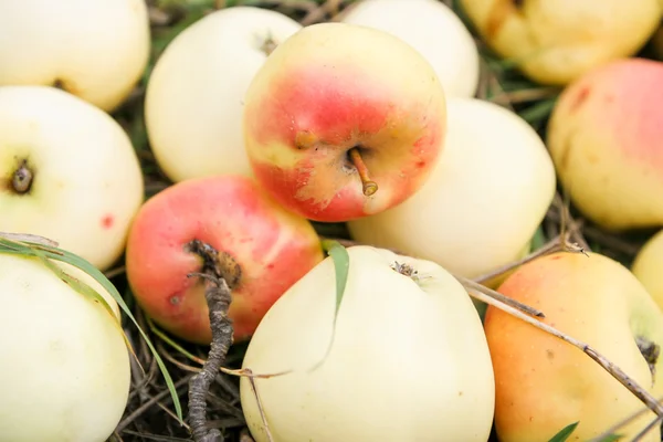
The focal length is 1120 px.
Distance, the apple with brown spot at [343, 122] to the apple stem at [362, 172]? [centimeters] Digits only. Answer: 1.7
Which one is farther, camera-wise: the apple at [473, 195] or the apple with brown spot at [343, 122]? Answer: apple
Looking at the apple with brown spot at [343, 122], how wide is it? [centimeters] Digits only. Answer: 6.1
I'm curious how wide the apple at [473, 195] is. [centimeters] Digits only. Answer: 5.9
